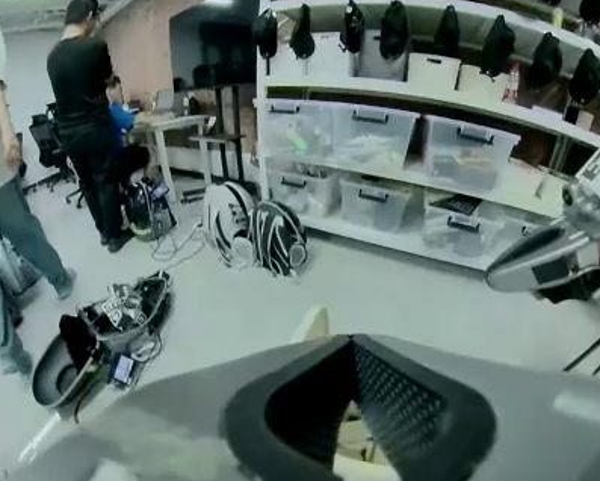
Can you tell how far the surface at column 247, row 167 is from the camera?
2177 mm
The surface at column 289, row 100 — depth?
1010 mm
Compute the depth of the surface at column 463, row 298 in camera coordinates.
1083 mm
What's the distance to the surface at column 180, row 129 from the camera position?
2400 mm
Let me know the depth of the surface at column 432, row 164.
917 mm
Depth estimate for the surface at column 494, row 347, please.
817 mm
How far is the surface at column 443, row 309 from me, looking through this camera?
1046 mm
